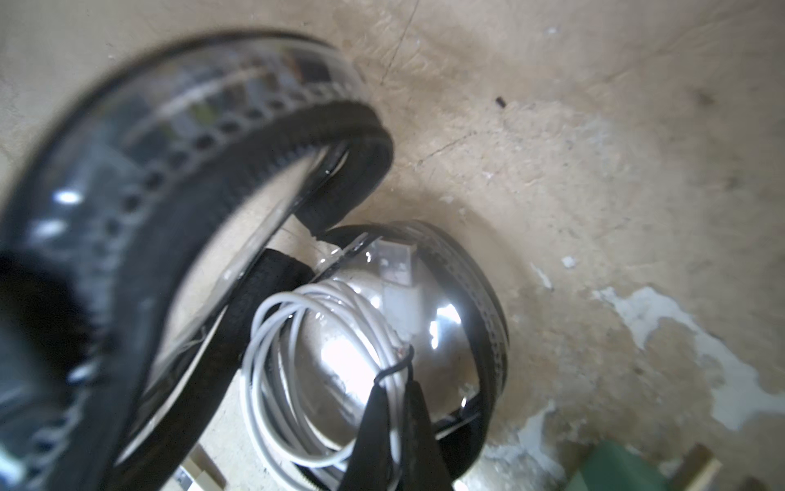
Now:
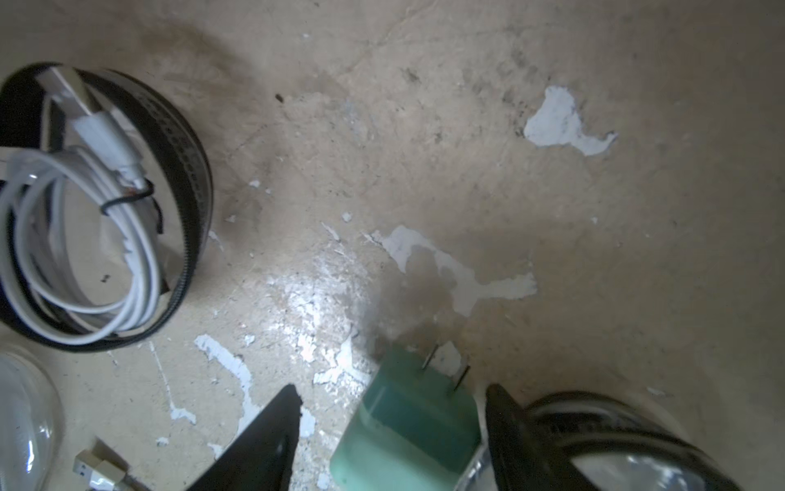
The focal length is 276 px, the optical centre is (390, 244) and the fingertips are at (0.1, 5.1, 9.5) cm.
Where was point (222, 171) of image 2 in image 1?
[410, 178]
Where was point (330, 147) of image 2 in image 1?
[560, 172]
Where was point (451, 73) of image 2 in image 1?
[770, 101]
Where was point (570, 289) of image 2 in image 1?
out of view
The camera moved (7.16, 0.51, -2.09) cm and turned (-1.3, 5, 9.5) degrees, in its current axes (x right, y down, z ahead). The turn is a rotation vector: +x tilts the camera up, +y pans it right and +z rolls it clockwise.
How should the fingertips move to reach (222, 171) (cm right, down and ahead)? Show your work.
Match in image 1: (410, 178)
Lens distortion: small
Without the rotation = (410, 178) rotated by (1.3, -5, -9.5) degrees = (374, 171)
Parallax in x = 374 − 222 = 152 px
Pixels from centre = 374 − 390 = -16 px
Depth = (focal length × move right − pixels from centre × move ahead) / parallax = (276 × 7.16 − (-16) × (-2.09)) / 152 = (1976.16 − 33.44) / 152 = 1942.72 / 152 = 12.8 cm
Right of the camera ≈ -7.8 cm
Down from the camera ≈ -3.2 cm
Offset = (right, down, depth) − fingertips = (-7.8, -3.2, 12.8) − (0.1, 5.1, 9.5) = (-7.9, -8.3, 3.3) cm
Between the fingers? no
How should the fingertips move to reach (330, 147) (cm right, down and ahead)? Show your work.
Match in image 1: (560, 172)
Lens distortion: small
Without the rotation = (560, 172) rotated by (1.3, -5, -9.5) degrees = (516, 145)
Parallax in x = 516 − 330 = 186 px
Pixels from centre = 516 − 390 = 126 px
Depth = (focal length × move right − pixels from centre × move ahead) / parallax = (276 × 7.16 − 126 × (-2.09)) / 186 = (1976.16 − (-263.34)) / 186 = 2239.5 / 186 = 12.0 cm
Right of the camera ≈ -2.6 cm
Down from the camera ≈ -3.9 cm
Offset = (right, down, depth) − fingertips = (-2.6, -3.9, 12.0) − (0.1, 5.1, 9.5) = (-2.7, -9.0, 2.5) cm
Between the fingers? no
